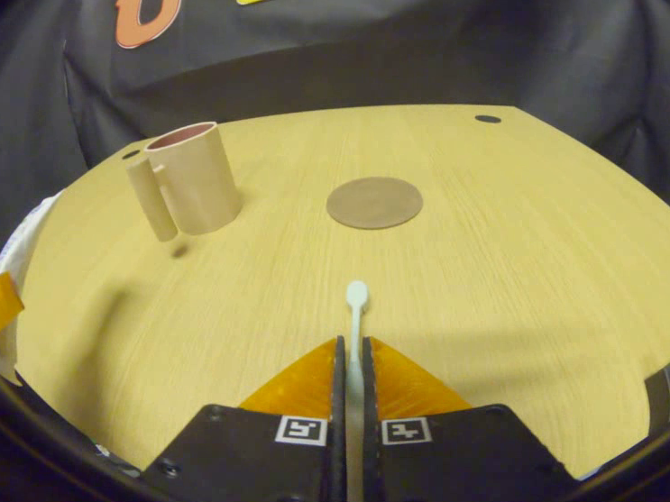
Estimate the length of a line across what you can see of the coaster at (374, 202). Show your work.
Real size ≈ 8.8 cm
Edges: (327, 202), (422, 202)
Apparent size = 422 − 327 = 95 px
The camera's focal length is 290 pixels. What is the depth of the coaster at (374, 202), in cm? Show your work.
Distance from the camera = focal length × real size ÷ apparent size = 290 × 8.8 ÷ 95 = 26.9 cm
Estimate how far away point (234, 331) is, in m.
0.149
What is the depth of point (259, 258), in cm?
20.7
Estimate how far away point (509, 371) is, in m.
0.113
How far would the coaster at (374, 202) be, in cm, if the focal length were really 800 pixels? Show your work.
Distance from the camera = focal length × real size ÷ apparent size = 800 × 8.8 ÷ 95 = 74.1 cm
